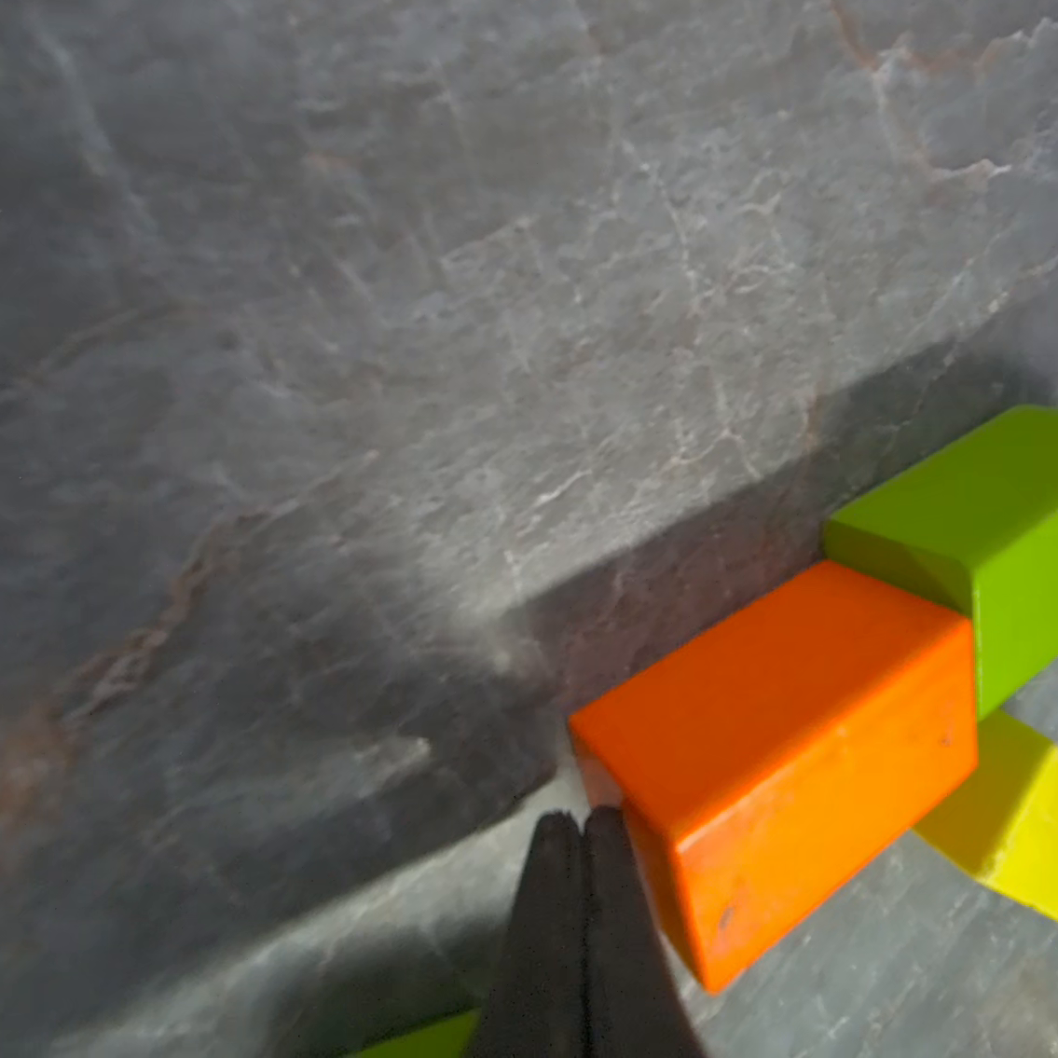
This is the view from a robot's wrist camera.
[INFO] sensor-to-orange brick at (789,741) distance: 8.6 cm
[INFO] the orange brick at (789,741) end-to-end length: 5.9 cm
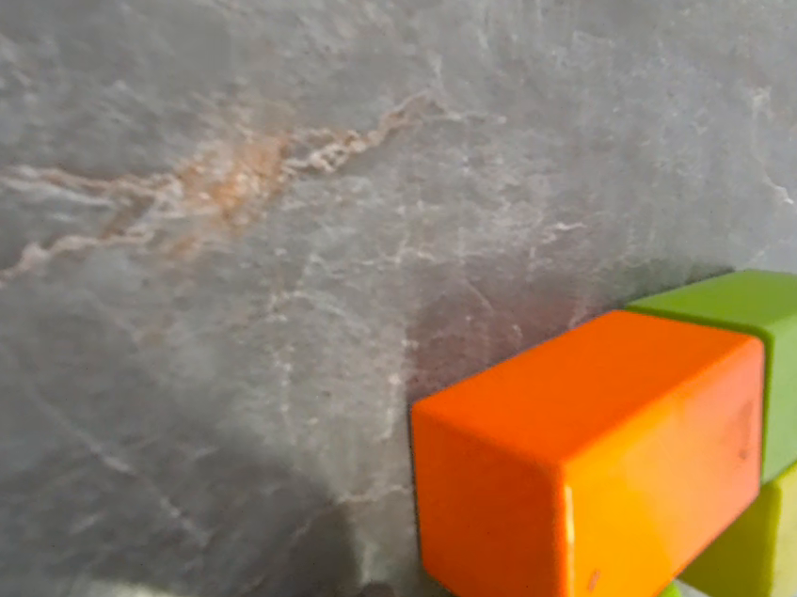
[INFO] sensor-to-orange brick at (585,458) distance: 8.3 cm
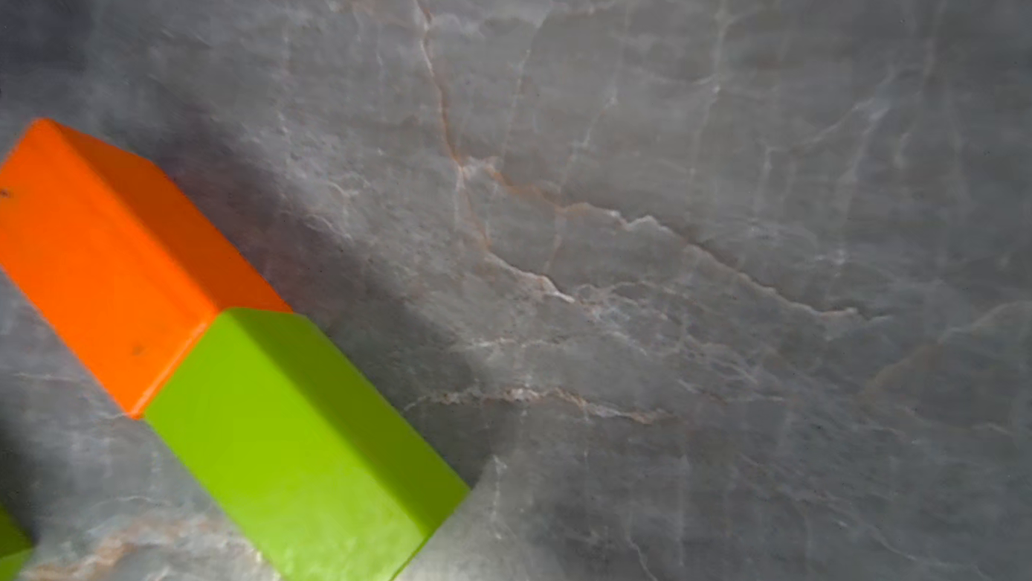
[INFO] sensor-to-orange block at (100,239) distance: 10.4 cm
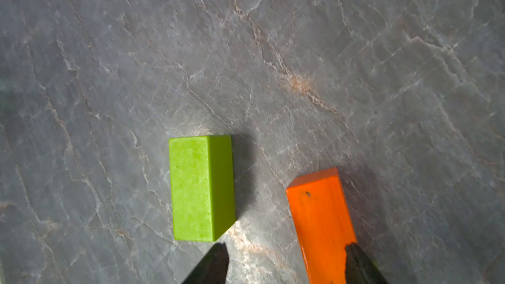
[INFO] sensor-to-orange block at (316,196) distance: 11.5 cm
